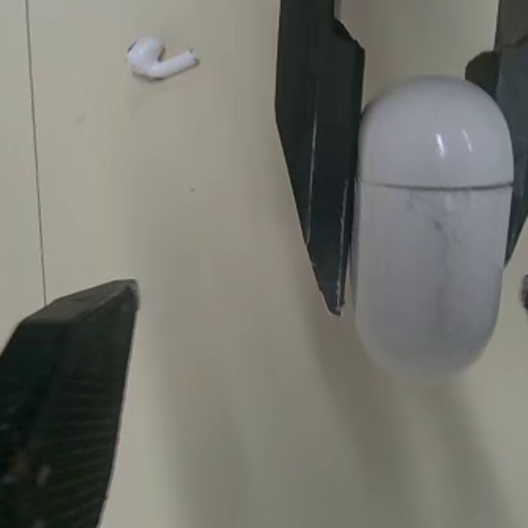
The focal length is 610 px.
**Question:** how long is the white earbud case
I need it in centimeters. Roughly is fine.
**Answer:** Around 5 centimeters

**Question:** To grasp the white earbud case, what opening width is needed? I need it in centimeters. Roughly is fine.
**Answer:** Around 2 centimeters

